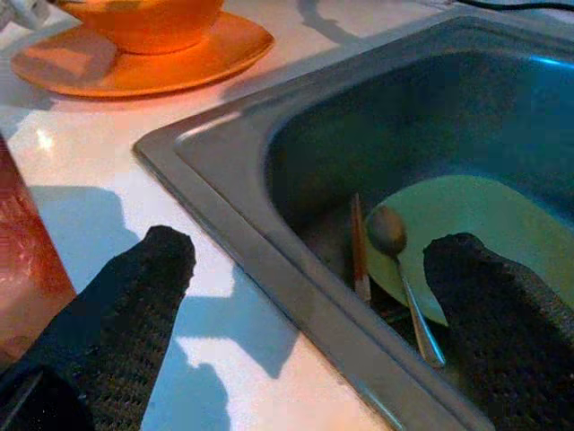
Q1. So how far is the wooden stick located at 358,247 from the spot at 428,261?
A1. 268 millimetres

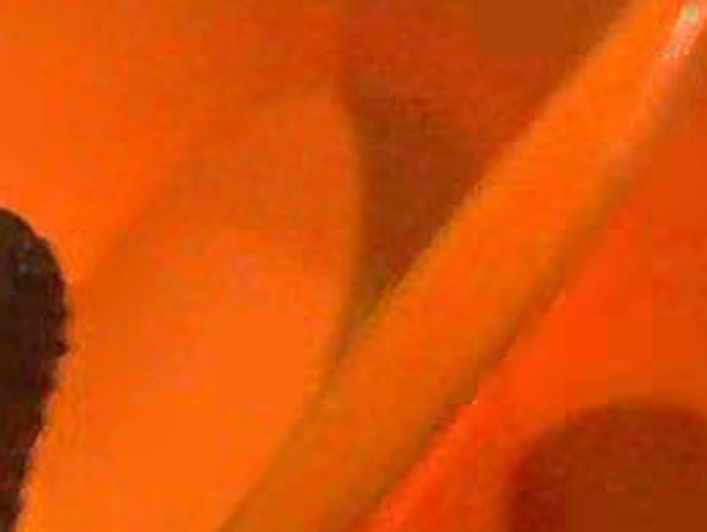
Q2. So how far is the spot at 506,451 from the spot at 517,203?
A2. 62 millimetres

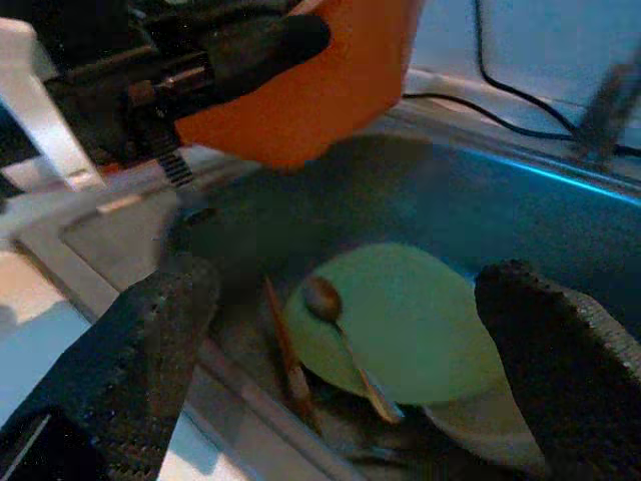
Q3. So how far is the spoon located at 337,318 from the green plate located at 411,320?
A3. 75 millimetres

